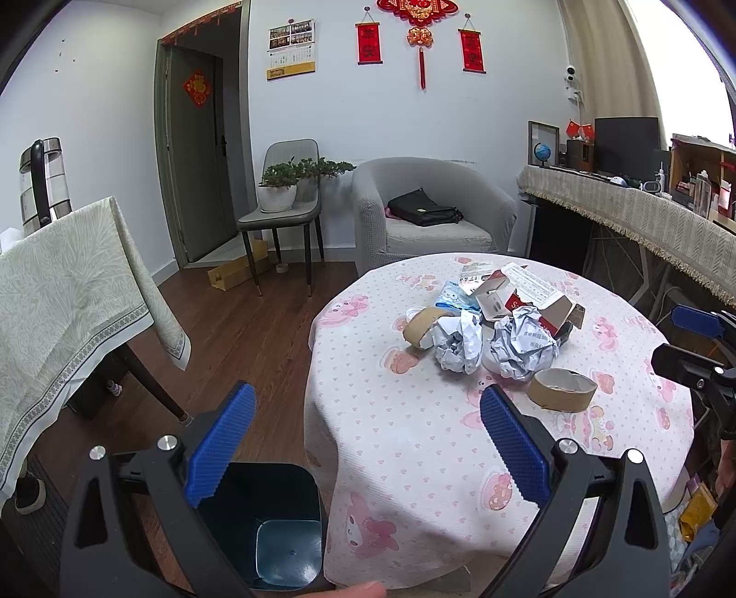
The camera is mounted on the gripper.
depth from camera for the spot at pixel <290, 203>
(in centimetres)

139.8 cm

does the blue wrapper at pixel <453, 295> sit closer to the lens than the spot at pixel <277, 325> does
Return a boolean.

true

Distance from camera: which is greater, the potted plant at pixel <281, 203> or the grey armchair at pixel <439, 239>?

the potted plant

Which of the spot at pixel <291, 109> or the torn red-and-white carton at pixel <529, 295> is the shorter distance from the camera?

the torn red-and-white carton at pixel <529, 295>

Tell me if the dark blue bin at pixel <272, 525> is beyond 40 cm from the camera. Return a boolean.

true

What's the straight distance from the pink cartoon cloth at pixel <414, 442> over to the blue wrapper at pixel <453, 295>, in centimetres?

19.9 cm

